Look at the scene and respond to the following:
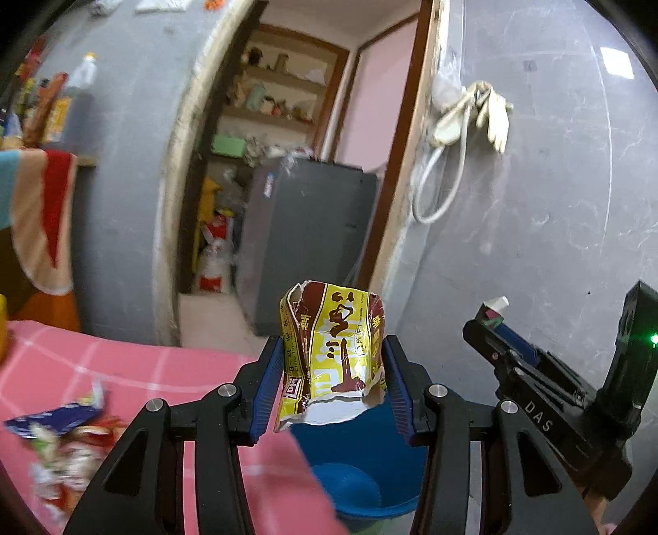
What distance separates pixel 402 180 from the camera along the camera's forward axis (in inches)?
31.34

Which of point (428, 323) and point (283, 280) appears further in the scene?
point (283, 280)

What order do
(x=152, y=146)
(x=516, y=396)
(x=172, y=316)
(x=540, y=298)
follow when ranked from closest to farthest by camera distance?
(x=516, y=396) → (x=152, y=146) → (x=540, y=298) → (x=172, y=316)

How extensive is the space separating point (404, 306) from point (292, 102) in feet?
5.762

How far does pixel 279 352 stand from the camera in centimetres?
10.7

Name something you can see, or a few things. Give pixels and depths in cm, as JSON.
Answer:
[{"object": "pink checked tablecloth", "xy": [135, 371], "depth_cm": 21.4}]

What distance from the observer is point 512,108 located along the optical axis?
19.65 inches

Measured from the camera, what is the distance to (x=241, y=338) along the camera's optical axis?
3.715ft

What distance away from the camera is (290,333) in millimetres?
111

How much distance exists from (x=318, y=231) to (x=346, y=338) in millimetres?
1032

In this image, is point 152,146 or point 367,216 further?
point 367,216

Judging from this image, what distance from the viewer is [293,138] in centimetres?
178.0

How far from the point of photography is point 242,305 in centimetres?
135.4

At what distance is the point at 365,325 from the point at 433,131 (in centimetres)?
73.1

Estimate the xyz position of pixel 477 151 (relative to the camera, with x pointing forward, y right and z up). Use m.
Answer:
(0.655, 0.484, 0.415)

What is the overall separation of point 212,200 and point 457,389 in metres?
1.557

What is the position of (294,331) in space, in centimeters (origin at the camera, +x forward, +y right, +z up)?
(11.0, -1.6, -2.4)

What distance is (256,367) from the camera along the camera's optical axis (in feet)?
0.301
